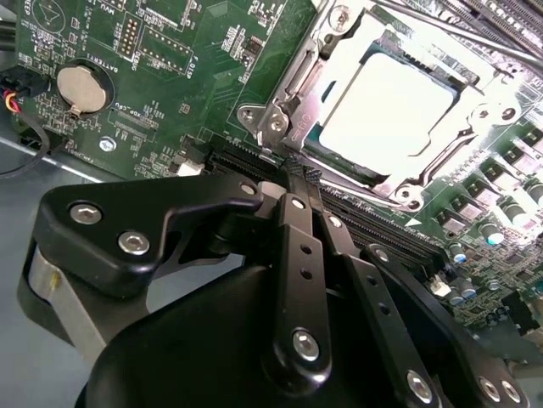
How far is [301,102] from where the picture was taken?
0.135 meters

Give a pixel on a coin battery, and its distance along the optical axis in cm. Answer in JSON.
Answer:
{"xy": [80, 87], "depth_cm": 13.8}

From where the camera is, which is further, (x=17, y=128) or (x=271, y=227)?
(x=17, y=128)

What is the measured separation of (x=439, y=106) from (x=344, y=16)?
51 mm

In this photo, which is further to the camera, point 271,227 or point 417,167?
point 417,167

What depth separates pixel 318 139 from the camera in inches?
5.72

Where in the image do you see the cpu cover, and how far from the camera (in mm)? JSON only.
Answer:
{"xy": [297, 80], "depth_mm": 131}

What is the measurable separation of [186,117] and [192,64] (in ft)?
0.078

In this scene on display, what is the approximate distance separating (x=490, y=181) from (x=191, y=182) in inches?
5.29

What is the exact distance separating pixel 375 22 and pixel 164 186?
0.091 meters

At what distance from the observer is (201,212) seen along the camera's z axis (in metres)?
0.094

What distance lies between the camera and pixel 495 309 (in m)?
0.216

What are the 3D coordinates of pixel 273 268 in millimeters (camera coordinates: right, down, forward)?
(1, 17, 86)

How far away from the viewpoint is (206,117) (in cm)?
14.9

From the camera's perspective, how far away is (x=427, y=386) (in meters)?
0.065

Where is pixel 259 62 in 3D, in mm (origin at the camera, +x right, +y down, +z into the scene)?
(-4, -56, 134)

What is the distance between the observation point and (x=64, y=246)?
6.7 centimetres

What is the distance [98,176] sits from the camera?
0.548 feet
